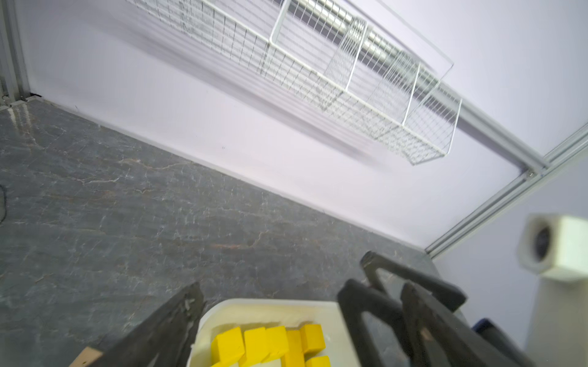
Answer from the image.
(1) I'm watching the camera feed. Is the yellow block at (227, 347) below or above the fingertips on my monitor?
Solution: Below
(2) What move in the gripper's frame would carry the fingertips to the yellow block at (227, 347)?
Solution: 8.3 centimetres to the left / 19.4 centimetres down / 7.6 centimetres forward
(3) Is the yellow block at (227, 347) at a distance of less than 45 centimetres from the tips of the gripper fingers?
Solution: Yes
